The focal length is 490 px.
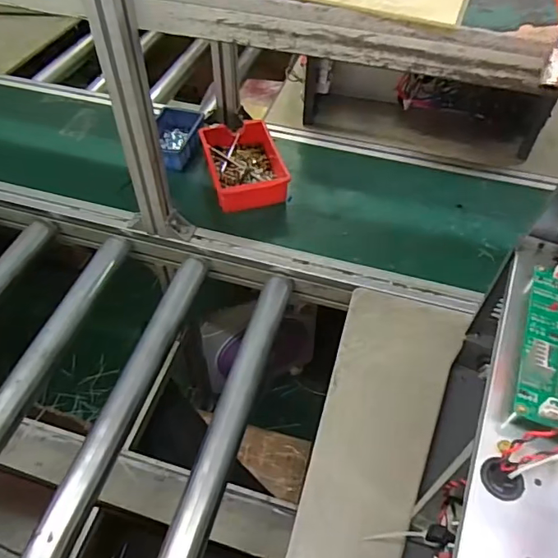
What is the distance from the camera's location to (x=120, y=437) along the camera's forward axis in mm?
667

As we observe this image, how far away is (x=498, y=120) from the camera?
3.318 ft

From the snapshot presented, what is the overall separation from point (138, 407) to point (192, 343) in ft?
1.800

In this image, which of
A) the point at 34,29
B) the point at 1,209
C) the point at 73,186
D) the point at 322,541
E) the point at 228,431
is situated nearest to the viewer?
the point at 322,541

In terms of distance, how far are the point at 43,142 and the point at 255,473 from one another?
81.0 centimetres

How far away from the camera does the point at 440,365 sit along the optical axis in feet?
2.284

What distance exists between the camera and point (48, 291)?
4.296 ft

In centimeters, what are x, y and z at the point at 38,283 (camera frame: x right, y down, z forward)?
(-61.8, 1.0, 126.5)

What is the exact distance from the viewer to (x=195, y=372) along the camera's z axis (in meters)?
1.274

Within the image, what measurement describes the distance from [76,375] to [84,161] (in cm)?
66.4

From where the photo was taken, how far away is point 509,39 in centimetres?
48.9

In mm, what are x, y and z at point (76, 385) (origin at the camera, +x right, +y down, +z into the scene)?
(-571, 299, 1401)

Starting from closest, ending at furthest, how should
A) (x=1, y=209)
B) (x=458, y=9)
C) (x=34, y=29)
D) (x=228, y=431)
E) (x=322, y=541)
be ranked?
(x=458, y=9) < (x=322, y=541) < (x=228, y=431) < (x=1, y=209) < (x=34, y=29)

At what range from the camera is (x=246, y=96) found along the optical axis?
1.335 m

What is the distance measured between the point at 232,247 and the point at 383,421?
0.379 meters

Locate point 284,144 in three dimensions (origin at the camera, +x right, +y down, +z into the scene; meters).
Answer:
(0.012, -0.282, 1.011)

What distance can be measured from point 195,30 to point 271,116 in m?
0.525

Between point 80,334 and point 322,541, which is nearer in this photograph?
point 322,541

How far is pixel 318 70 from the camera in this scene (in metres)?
0.994

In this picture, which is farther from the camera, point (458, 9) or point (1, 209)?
point (1, 209)

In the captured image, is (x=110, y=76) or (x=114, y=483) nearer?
(x=110, y=76)

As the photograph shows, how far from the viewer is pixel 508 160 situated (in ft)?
3.309

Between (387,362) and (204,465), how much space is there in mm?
285
